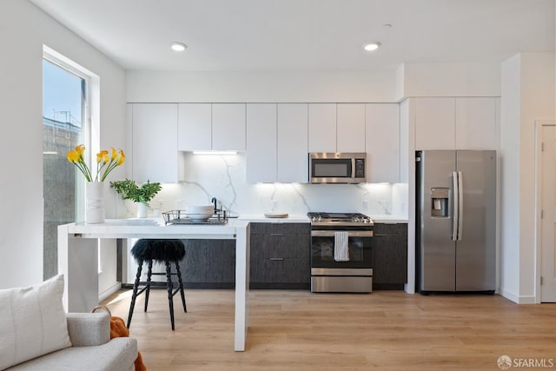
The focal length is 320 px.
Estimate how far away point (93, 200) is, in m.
2.453
